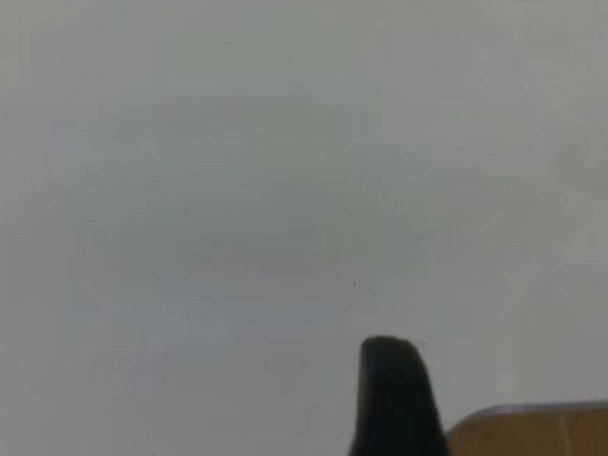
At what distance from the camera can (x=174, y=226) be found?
50.5cm

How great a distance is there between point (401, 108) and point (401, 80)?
21 mm

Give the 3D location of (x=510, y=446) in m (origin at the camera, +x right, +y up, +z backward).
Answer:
(0.285, -0.304, -1.246)

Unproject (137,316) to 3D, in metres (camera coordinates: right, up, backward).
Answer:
(-0.093, -0.049, -0.483)

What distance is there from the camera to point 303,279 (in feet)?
1.622

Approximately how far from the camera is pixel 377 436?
9.8cm

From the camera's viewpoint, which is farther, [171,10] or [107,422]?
[171,10]

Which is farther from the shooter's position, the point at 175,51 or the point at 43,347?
the point at 175,51

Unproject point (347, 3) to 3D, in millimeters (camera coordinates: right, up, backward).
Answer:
(28, 148, -570)

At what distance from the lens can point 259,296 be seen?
0.490m

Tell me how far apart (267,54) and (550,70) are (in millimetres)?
177

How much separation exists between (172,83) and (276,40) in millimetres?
73

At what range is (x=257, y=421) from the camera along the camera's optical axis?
463 millimetres

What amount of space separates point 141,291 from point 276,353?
0.276 feet

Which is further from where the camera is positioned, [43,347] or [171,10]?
[171,10]

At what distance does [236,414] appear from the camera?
0.464 m

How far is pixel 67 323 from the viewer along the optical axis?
48.1 centimetres

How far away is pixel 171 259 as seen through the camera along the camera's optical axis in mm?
497

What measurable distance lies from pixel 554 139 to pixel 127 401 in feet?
0.960

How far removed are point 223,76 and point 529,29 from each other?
0.197 m

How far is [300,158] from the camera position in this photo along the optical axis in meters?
0.525
